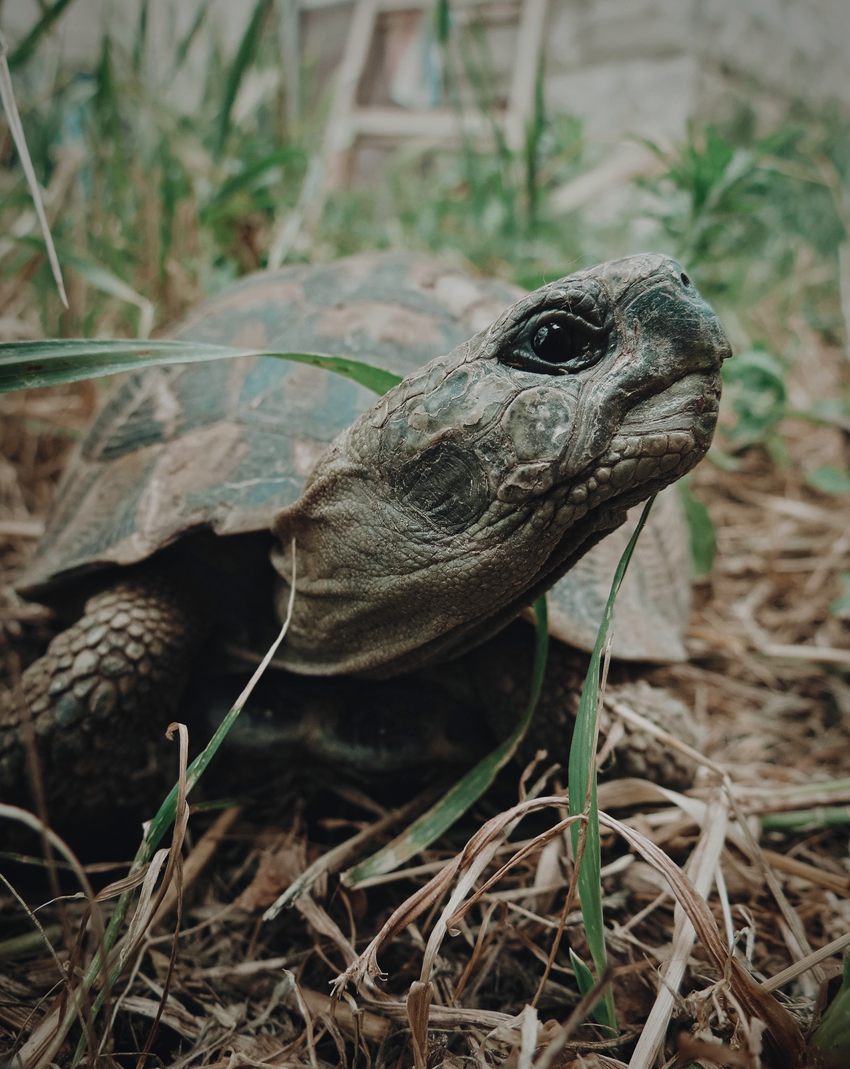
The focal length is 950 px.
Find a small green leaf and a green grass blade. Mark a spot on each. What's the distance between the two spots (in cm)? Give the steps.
Small green leaf: pixel (698, 529), depth: about 27.6 cm
Green grass blade: pixel (585, 783), depth: about 14.2 cm
Gap across the image: about 6.8 cm
Depth gap = 27.6 - 14.2 = 13.4 cm
Straight-line distance = sqrt(gap across the image^2 + depth gap^2) = sqrt(6.8^2 + 13.4^2) = 15.0 cm
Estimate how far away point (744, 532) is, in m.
0.346
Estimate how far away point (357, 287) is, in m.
0.228
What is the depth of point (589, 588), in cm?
19.2
